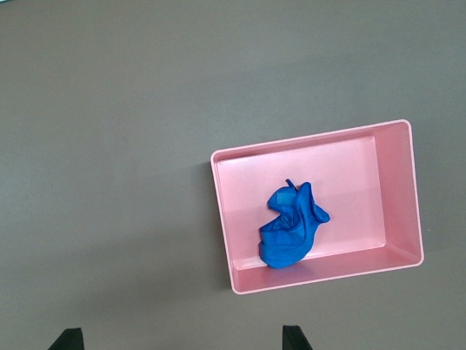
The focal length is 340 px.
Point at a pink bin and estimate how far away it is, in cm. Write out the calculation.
Location: (398, 261)
Opposite edges: (221, 224), (415, 191)
Apparent span = √((415 − 221)² + (224 − 191)²) = 197 px
Actual span ≈ 33.1 cm
Depth = focal length × actual span ÷ apparent span = 340 × 33.1 ÷ 197 = 57.1 cm
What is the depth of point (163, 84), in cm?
61.5
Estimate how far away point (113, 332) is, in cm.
67.5
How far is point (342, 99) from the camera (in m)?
0.612
